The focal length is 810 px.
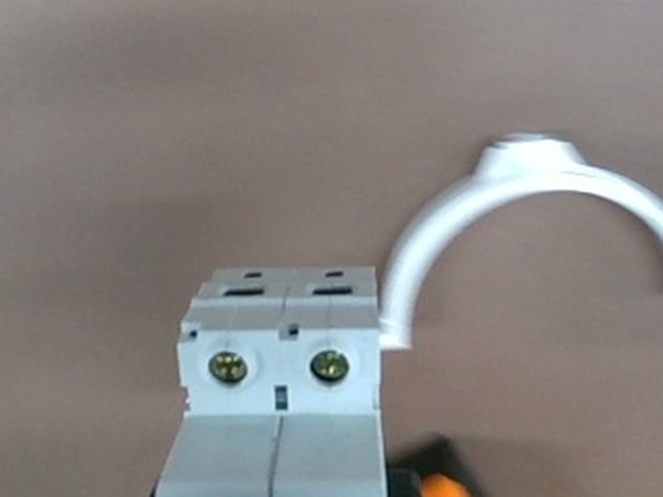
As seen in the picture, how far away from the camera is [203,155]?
0.313 meters

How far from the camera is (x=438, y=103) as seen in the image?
0.980 feet

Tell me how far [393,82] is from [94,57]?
0.113 meters

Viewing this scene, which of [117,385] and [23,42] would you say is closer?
[23,42]

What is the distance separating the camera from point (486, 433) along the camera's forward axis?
1.125ft

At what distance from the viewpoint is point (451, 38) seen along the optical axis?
29.1 cm

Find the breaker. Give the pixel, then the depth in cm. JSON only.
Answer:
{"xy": [282, 491], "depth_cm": 12.7}

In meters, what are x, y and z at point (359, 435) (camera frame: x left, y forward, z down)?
(-0.005, 0.139, 0.032)

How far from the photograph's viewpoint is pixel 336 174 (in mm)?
311

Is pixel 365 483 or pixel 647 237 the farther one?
pixel 647 237

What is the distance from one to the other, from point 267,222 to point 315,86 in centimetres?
5.7

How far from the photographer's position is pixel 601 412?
0.335 metres

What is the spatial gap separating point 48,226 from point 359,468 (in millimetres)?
236

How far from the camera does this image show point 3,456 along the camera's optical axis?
0.368 meters

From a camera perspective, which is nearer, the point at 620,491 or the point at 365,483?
the point at 365,483

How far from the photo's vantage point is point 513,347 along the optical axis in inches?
12.94

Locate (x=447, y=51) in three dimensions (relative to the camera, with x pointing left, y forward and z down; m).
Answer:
(-0.042, 0.292, -0.072)

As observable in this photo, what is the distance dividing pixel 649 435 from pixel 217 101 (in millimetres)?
223
